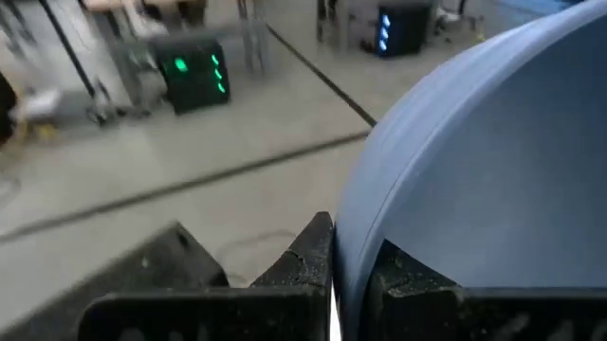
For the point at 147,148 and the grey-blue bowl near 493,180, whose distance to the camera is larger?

The point at 147,148.

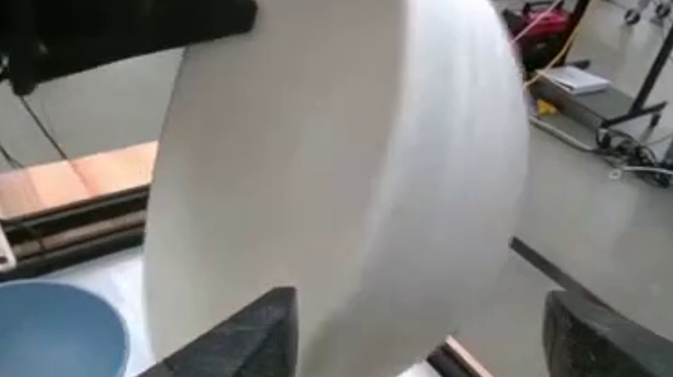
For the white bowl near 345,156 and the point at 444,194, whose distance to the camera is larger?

The white bowl near 345,156.

